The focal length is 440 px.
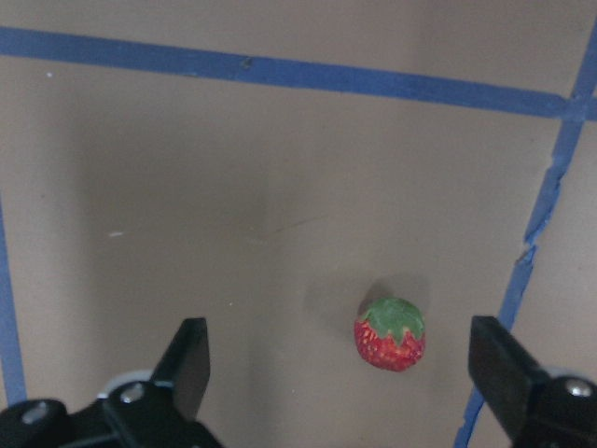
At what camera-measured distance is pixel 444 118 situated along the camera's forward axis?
0.18m

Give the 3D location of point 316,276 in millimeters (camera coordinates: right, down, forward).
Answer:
(5, 25, 202)

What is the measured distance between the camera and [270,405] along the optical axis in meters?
0.23

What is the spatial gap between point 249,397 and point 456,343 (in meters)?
0.11

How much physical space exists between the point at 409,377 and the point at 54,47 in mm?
218

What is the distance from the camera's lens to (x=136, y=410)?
0.09m

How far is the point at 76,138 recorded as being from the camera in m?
0.17

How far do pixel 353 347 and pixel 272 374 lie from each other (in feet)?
0.14

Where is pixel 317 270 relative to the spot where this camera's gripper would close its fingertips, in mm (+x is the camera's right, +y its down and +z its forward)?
(-6, -17, 42)

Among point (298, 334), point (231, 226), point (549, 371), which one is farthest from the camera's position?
point (549, 371)

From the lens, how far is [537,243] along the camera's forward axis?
204 millimetres

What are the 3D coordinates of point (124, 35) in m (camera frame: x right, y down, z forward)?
(-0.066, -0.068, 0.159)

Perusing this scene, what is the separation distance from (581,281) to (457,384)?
82 mm

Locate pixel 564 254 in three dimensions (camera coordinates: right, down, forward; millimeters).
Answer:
(124, 15, 208)

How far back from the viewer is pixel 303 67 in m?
0.17

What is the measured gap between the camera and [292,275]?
0.20 m

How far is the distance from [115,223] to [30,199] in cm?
3.4

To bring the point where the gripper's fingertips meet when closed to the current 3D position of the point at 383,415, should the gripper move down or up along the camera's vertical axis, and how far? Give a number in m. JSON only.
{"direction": "down", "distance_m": 0.066}

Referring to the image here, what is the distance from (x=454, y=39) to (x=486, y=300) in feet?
0.40

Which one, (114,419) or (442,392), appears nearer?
(114,419)

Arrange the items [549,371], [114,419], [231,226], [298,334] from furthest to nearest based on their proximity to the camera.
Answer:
[549,371]
[298,334]
[231,226]
[114,419]

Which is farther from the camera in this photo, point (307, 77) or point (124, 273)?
point (124, 273)

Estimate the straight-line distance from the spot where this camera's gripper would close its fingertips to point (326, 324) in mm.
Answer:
54

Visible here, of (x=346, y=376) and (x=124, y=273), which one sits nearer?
(x=124, y=273)

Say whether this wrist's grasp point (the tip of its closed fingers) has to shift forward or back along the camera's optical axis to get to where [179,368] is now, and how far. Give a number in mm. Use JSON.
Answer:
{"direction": "back", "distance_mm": 45}

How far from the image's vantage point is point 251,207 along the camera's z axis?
0.614ft

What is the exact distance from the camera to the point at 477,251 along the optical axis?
0.20 m
